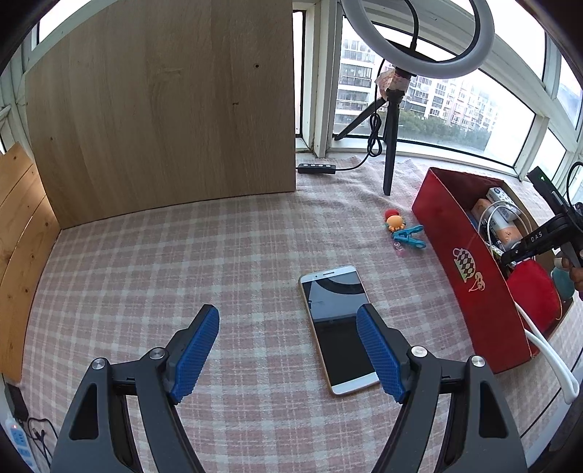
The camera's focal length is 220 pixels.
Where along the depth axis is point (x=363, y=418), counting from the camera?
Roughly 16.3 cm.
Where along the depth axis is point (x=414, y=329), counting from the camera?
Roughly 22.0 cm.
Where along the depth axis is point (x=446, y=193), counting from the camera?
Roughly 24.4 cm.
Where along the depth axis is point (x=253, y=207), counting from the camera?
Roughly 34.3 cm.
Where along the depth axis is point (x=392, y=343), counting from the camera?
Roughly 7.7 cm.
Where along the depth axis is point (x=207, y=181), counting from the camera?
Roughly 33.2 cm.
